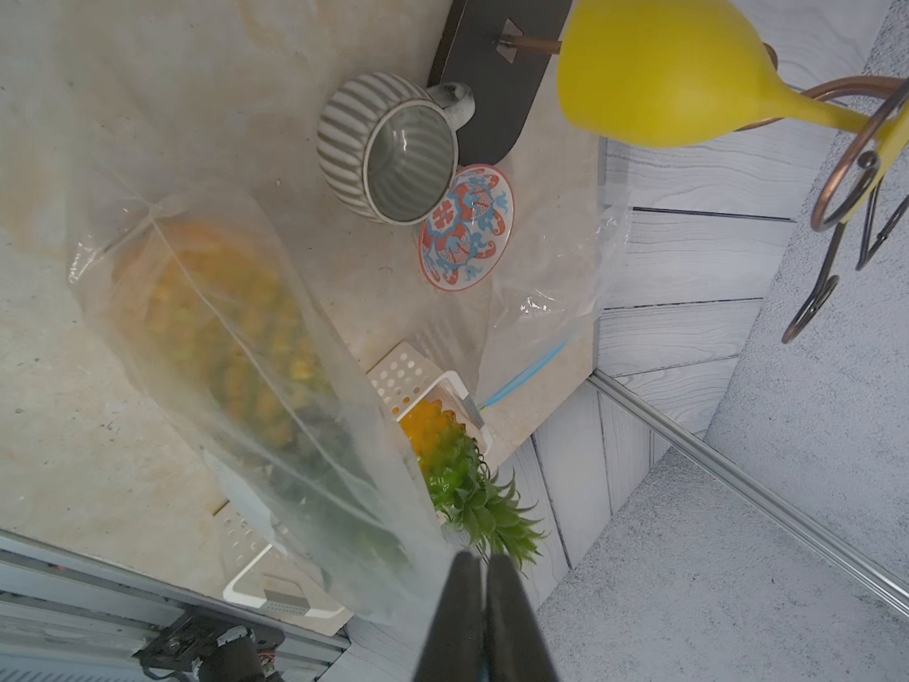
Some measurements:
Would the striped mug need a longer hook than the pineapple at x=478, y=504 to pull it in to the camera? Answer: No
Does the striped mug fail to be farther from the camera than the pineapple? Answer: Yes
